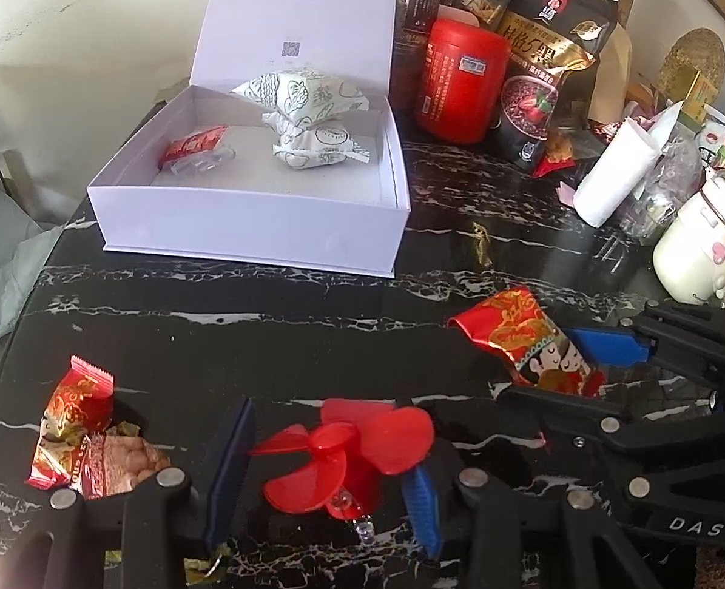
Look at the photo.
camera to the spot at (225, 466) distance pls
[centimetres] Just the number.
8
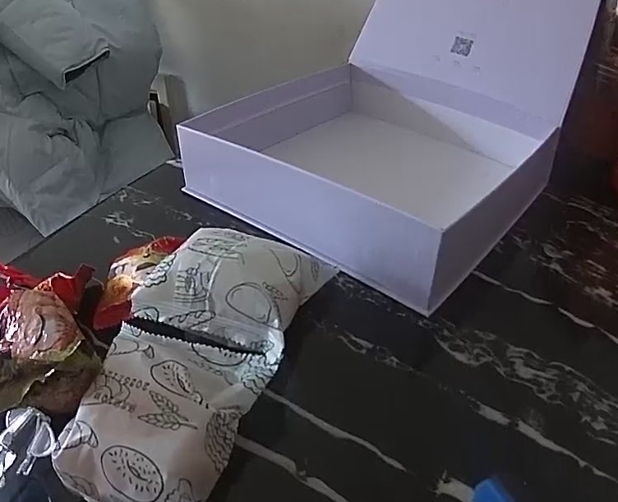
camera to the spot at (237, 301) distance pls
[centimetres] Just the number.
23
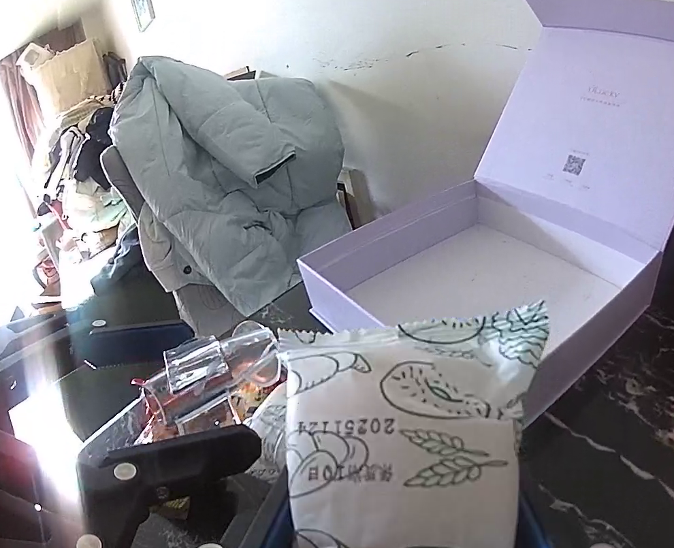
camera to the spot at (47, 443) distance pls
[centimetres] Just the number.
10
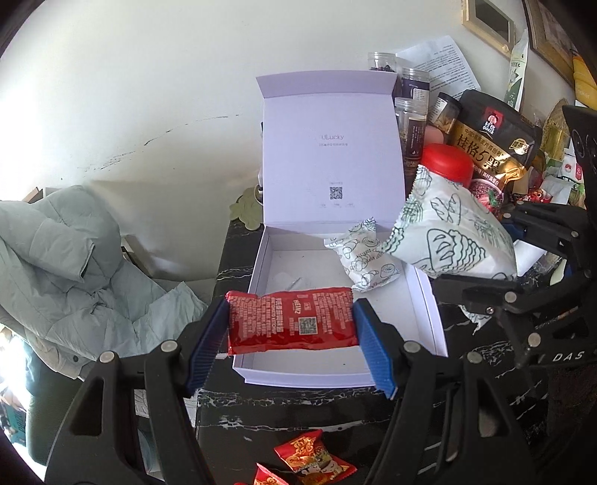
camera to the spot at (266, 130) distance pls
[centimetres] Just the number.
35
